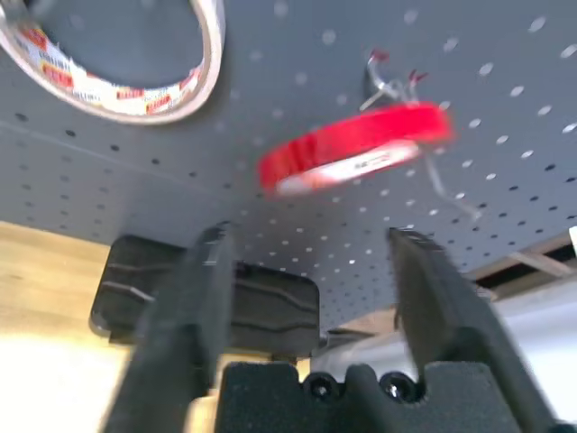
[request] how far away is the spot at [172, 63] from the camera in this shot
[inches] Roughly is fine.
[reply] approx. 6 in
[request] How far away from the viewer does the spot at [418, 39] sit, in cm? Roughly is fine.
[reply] approx. 16 cm
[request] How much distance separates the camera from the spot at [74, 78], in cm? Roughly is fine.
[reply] approx. 16 cm
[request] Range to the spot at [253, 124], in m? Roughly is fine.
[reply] approx. 0.20 m
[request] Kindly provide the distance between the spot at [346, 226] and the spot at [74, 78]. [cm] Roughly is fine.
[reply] approx. 20 cm
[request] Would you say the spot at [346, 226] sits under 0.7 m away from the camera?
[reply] yes
